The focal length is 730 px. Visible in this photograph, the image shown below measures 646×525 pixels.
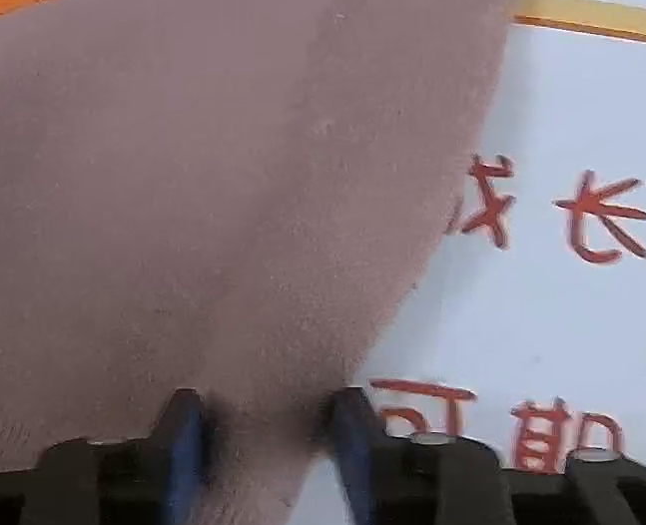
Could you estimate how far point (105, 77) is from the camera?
21.0 cm

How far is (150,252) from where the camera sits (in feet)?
0.548

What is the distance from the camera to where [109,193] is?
0.176m

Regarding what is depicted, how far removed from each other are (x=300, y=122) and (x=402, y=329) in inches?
2.16

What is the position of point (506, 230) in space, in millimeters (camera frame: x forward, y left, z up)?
(187, -47, 8)

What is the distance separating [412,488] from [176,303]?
0.083 meters

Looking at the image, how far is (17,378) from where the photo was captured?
157 millimetres

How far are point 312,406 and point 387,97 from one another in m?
0.077

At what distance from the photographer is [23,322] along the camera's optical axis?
0.163 metres

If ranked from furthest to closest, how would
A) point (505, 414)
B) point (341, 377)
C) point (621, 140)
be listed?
1. point (621, 140)
2. point (505, 414)
3. point (341, 377)

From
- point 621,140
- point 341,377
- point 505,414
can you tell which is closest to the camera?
point 341,377

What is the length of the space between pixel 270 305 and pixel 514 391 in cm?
6.2

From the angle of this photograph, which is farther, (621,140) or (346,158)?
(621,140)

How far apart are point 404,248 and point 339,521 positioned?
61 millimetres

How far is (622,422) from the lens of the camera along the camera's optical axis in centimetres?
16.4

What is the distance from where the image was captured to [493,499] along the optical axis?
81 mm

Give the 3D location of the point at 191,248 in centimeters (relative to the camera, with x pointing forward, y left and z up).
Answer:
(16.6, 3.0, 0.3)

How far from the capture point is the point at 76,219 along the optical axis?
173 millimetres

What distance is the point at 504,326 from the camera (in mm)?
177

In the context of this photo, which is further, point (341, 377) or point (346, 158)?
point (346, 158)

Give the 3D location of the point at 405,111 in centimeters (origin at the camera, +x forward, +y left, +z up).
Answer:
(17.5, -2.0, 3.6)

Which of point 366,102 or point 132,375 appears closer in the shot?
point 132,375

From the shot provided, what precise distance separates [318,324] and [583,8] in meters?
0.139
